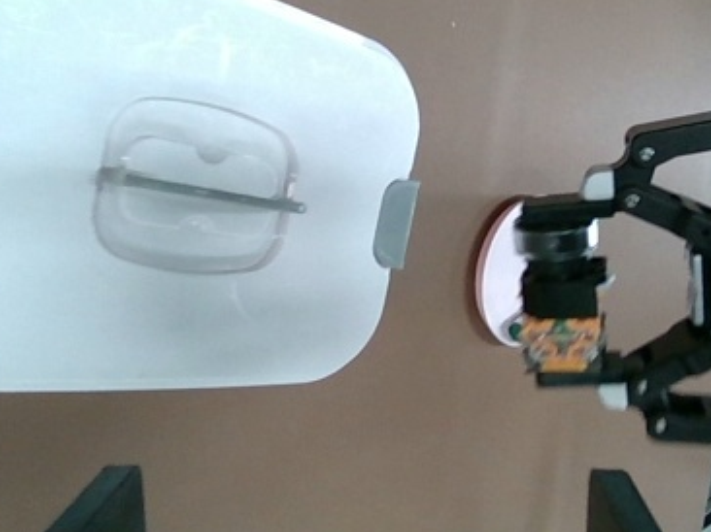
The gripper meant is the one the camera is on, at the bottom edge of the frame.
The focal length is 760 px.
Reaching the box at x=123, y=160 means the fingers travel 14.4 cm to the left, 7.6 cm up and 24.2 cm forward.
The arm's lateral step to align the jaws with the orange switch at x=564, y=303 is 7.7 cm to the right.
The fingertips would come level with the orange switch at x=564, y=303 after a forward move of 17.2 cm.
